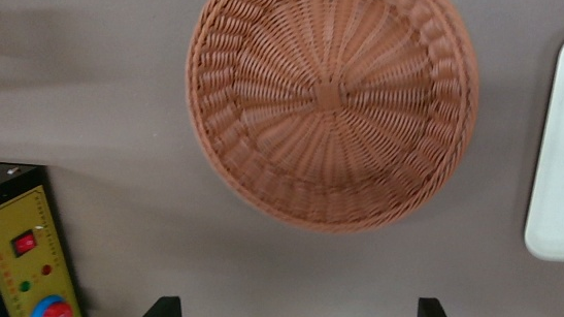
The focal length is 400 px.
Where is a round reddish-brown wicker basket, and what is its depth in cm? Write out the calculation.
Position in the image: (333, 82)
Endpoints: (188, 85), (477, 85)
Apparent span = 477 - 188 = 289 px
True span ~ 28.4 cm
Depth = focal length * true span / apparent span = 400 * 28.4 / 289 = 39.3 cm
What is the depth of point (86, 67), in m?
0.477
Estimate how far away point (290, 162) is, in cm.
47.2
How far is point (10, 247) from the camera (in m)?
0.493
